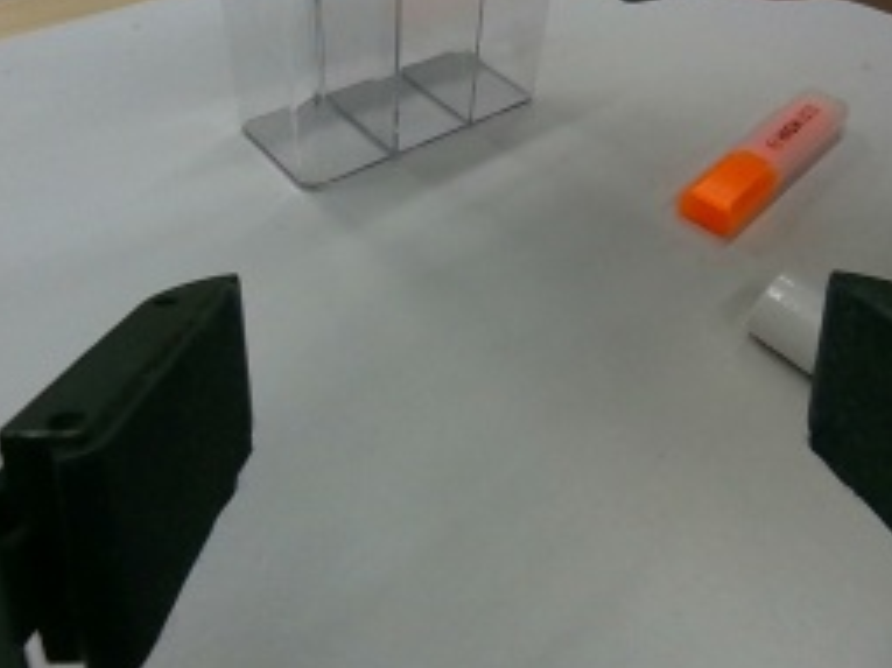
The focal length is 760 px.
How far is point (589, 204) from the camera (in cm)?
31.4
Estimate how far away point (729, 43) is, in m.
0.434
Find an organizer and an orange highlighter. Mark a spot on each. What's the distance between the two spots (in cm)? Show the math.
Organizer: at (383, 12), depth ≈ 27.0 cm
Orange highlighter: at (799, 131), depth ≈ 33.8 cm
Gap across the image ≈ 18.0 cm
Depth gap = 33.8 - 27.0 = 6.8 cm
Total distance = √(gap across the image² + depth gap²) = √(18.0² + 6.8²) = 19.2 cm
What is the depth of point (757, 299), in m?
0.254
